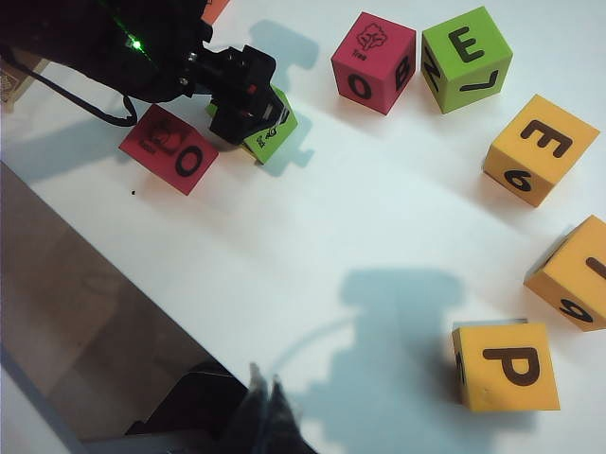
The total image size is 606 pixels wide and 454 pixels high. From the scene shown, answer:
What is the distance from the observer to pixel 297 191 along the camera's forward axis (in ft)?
1.249

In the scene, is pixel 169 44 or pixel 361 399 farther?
pixel 361 399

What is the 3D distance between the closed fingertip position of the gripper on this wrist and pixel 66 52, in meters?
0.211

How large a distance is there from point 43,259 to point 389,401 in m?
1.320

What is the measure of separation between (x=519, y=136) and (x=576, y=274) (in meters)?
0.100

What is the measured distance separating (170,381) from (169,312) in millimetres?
855

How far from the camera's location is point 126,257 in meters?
0.399

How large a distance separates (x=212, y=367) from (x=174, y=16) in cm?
95.0

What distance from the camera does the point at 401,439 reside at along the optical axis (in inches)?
12.12

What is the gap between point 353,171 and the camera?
37.5 centimetres

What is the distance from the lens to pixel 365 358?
0.328m

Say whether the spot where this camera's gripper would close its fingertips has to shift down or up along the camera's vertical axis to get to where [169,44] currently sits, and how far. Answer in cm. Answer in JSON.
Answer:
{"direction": "up", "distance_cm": 14.3}

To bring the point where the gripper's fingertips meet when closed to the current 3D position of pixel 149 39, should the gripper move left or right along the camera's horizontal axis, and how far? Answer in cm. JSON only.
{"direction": "left", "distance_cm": 8.1}

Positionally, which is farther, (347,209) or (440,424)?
(347,209)

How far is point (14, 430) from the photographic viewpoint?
369 mm

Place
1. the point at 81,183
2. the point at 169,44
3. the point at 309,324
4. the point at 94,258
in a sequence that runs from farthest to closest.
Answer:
1. the point at 94,258
2. the point at 81,183
3. the point at 309,324
4. the point at 169,44

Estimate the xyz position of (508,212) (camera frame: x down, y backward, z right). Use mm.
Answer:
(-10, -337, 156)

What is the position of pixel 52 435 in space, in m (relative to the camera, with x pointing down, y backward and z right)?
(0.177, -0.363, -0.216)

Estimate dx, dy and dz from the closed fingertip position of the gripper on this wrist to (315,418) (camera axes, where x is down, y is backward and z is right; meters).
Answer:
(0.108, -0.228, 0.014)

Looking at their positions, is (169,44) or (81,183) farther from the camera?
(81,183)

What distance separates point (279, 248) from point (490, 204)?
0.175 meters

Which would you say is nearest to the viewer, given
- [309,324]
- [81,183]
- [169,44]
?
[169,44]

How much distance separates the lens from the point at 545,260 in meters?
0.321

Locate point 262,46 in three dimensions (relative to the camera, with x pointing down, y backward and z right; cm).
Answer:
(-18.0, -43.5, -4.6)

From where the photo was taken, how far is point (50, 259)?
4.289 feet

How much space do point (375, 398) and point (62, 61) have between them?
0.964 feet

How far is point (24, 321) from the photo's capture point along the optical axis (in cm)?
126.9
